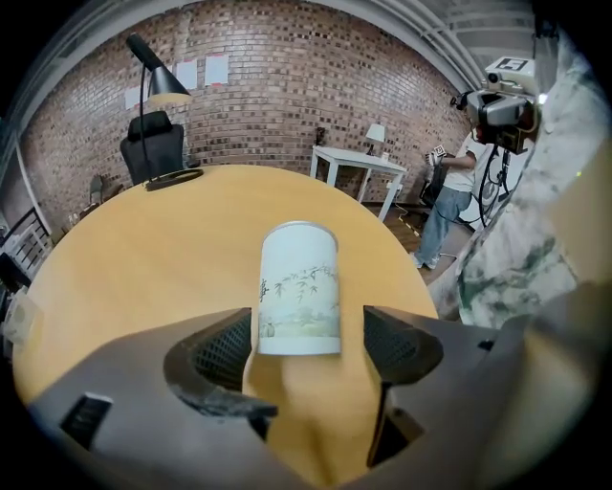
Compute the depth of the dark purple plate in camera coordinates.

This image doesn't seem to have a dark purple plate in it.

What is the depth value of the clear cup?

I'd need a view that shows the clear cup, and this one doesn't.

